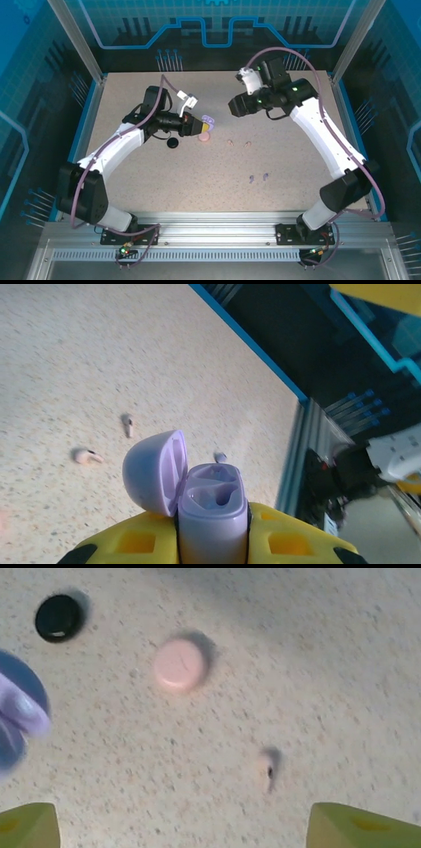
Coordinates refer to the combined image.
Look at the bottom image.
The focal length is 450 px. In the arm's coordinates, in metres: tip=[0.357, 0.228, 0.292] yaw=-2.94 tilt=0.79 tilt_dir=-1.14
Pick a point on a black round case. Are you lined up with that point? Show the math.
Black round case: pixel (60, 617)
Spot straight below the gripper: (260, 805)
Offset right in the image ≈ -0.176 m
Offset up in the image ≈ 0.172 m
Image right, in the arm's axes = (cos(yaw), sin(yaw)) = (cos(-2.94), sin(-2.94)) = (-0.980, -0.200)
Image up, in the arm's axes = (-sin(yaw), cos(yaw)) = (0.200, -0.980)
Move = offset right * image right + offset up * image up = -0.176 * (-0.980, -0.200) + 0.172 * (0.200, -0.980) = (0.207, -0.133) m
Goal = tip + move = (0.357, 0.228) + (0.207, -0.133) = (0.564, 0.095) m
Length of the move = sqrt(0.207^2 + (-0.133)^2) = 0.246 m
Lined up (within 0.02 m)? 0.246 >= 0.02, so no
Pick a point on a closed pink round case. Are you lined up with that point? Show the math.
Closed pink round case: pixel (180, 664)
Spot straight below the gripper: (260, 805)
Offset right in the image ≈ -0.060 m
Offset up in the image ≈ 0.116 m
Image right, in the arm's axes = (cos(yaw), sin(yaw)) = (cos(-2.94), sin(-2.94)) = (-0.980, -0.200)
Image up, in the arm's axes = (-sin(yaw), cos(yaw)) = (0.200, -0.980)
Move = offset right * image right + offset up * image up = -0.060 * (-0.980, -0.200) + 0.116 * (0.200, -0.980) = (0.082, -0.102) m
Goal = tip + move = (0.357, 0.228) + (0.082, -0.102) = (0.439, 0.126) m
Length of the move = sqrt(0.082^2 + (-0.102)^2) = 0.131 m
Lined up (within 0.02 m)? 0.131 >= 0.02, so no
